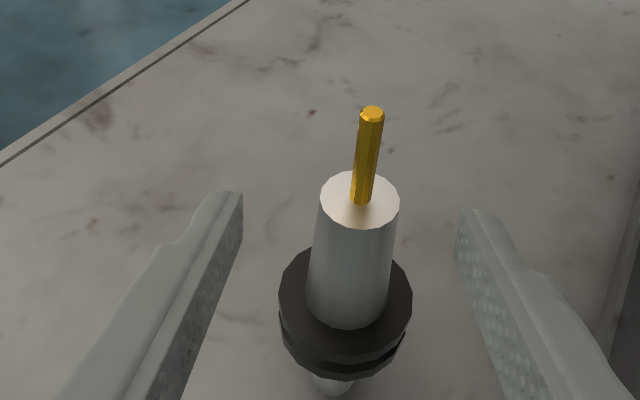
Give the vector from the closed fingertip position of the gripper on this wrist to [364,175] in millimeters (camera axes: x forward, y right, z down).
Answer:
(-31, 2, -14)

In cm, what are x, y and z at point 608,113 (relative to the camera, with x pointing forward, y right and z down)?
(36.5, 19.6, -5.9)

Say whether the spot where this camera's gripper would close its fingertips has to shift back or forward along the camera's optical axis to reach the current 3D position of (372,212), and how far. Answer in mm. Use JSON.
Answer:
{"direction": "back", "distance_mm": 24}

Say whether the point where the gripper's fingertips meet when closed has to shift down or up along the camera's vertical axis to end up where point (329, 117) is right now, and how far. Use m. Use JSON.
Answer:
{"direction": "up", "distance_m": 0.061}

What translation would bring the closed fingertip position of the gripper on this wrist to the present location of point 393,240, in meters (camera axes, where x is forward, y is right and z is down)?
(-0.015, 0.012, 0.004)

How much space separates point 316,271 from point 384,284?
0.021 meters

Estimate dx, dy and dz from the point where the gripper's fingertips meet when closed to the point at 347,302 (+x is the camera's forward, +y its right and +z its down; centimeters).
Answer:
(-0.5, -0.1, 2.3)

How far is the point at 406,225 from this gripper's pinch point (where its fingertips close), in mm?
129

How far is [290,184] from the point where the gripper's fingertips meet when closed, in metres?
0.143

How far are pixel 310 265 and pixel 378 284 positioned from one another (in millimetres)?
22

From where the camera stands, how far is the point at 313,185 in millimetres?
308

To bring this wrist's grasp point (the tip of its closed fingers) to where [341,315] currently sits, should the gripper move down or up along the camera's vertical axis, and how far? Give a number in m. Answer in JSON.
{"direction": "down", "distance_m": 0.029}

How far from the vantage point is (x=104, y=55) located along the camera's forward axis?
270.2cm

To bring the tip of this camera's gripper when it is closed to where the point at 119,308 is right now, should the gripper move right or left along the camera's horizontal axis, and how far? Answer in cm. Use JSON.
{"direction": "left", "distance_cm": 4.8}

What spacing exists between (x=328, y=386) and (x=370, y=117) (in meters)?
0.132

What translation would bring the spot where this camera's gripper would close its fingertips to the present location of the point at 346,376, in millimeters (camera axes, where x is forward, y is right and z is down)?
(11, 0, 51)

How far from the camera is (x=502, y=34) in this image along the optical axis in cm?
42.7

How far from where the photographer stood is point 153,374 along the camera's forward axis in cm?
9.0

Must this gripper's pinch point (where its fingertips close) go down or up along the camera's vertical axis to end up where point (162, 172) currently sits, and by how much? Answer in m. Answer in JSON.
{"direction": "up", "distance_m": 0.023}

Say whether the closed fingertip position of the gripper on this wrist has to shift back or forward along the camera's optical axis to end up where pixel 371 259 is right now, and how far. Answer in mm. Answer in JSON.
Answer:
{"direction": "back", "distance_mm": 18}
